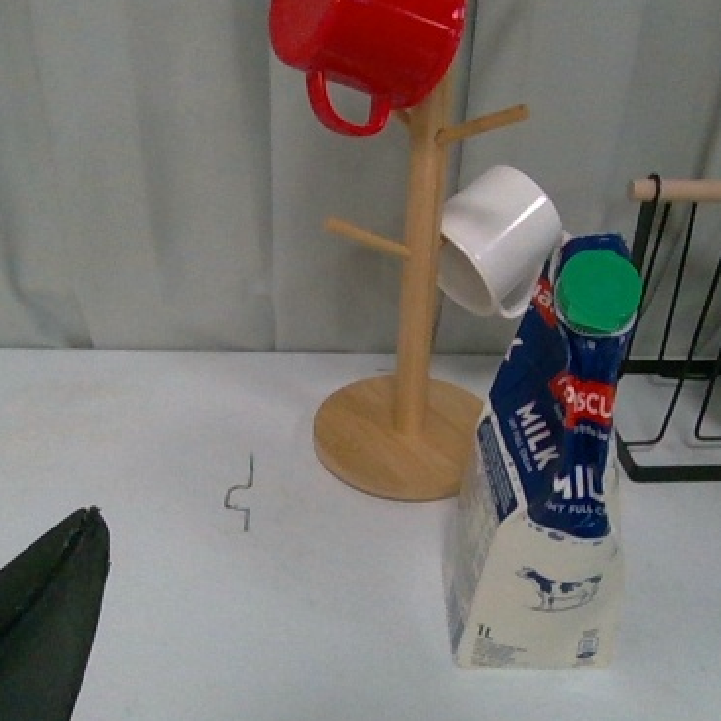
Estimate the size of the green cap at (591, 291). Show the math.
Real size ~ 3.1 cm
Endpoints: (556, 291), (641, 291)
Size in pixels = 641 - 556 = 85 px
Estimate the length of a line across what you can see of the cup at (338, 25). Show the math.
Real size ~ 8.9 cm
Endpoints: (271, 2), (449, 65)
Size in pixels = sqrt((449 - 271)**2 + (65 - 2)**2) = 189 px
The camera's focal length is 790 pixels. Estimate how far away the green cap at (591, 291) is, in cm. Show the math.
Distance from the camera = focal length * real size / size in pixels = 790 * 3.1 / 85 = 28.8 cm
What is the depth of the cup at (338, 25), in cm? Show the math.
Distance from the camera = focal length * real size / size in pixels = 790 * 8.9 / 189 = 37.2 cm
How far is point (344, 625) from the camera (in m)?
0.402
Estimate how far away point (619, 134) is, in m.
0.508
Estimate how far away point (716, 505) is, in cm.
48.3
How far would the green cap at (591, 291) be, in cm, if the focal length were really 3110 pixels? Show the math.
Distance from the camera = focal length * real size / size in pixels = 3110 * 3.1 / 85 = 113.4 cm
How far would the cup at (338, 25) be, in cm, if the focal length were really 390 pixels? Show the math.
Distance from the camera = focal length * real size / size in pixels = 390 * 8.9 / 189 = 18.4 cm
